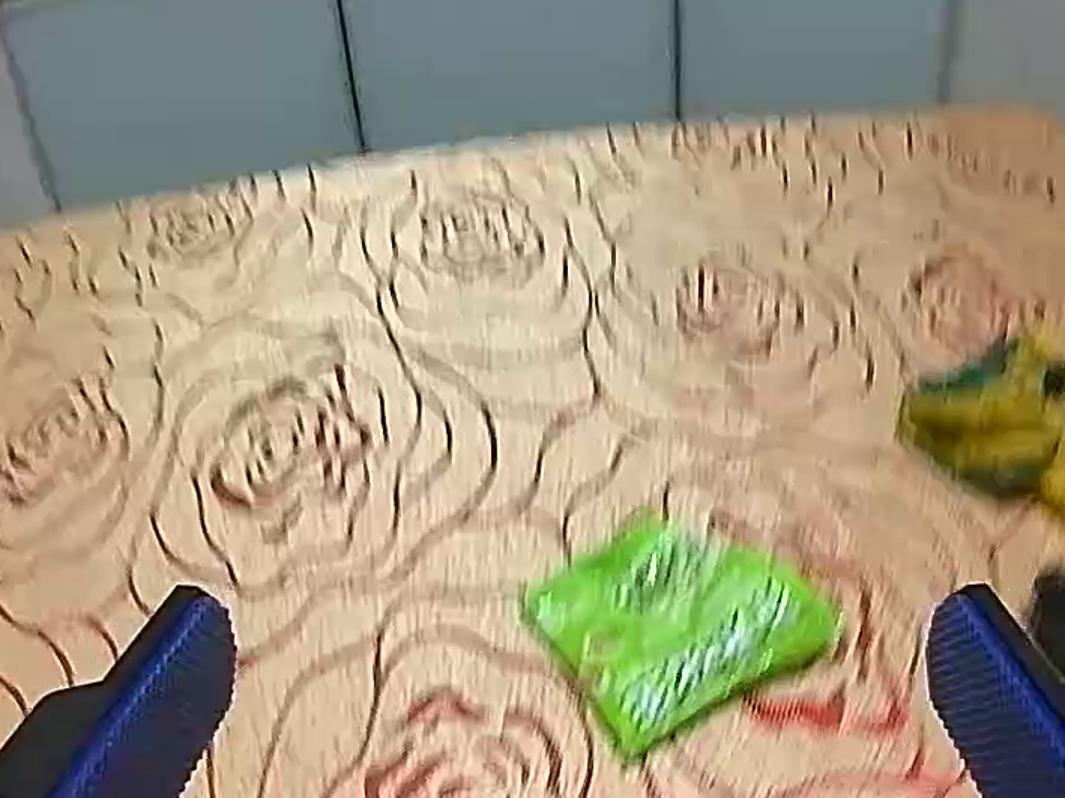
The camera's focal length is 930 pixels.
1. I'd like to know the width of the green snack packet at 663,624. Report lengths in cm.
5.8cm
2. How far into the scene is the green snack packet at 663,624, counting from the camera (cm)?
22.0cm
